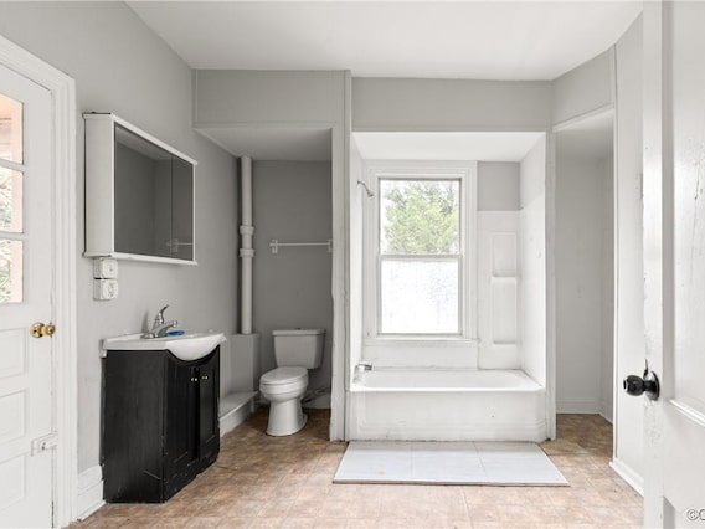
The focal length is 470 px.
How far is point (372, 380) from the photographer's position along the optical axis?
378 centimetres

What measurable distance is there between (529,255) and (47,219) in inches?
125

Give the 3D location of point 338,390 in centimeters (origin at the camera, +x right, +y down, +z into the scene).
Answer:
(-10, 87, 328)

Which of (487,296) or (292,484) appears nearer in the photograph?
(292,484)

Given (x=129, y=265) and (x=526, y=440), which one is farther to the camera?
(x=526, y=440)

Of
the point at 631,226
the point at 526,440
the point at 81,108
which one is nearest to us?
the point at 81,108

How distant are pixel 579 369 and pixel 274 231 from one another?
2.85 metres

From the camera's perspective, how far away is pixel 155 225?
106 inches

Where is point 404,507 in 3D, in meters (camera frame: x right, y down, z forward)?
(0.25, 1.19, 2.32)

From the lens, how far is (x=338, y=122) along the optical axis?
3299mm

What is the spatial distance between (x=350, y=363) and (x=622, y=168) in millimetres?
2126

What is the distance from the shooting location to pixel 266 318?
4216mm

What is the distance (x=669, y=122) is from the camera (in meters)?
0.88

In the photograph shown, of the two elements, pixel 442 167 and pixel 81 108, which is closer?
pixel 81 108

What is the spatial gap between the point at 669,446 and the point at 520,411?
2.52m

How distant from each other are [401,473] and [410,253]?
1.97 metres

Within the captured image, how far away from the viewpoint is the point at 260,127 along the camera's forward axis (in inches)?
131

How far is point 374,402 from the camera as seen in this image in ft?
10.8

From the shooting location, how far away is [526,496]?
7.92ft

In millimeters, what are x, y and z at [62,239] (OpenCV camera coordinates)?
(-1262, -111, 2098)

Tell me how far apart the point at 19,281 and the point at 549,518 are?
251 centimetres

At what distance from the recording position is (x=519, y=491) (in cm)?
247

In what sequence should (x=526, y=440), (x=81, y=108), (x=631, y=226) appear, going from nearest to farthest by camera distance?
(x=81, y=108) → (x=631, y=226) → (x=526, y=440)
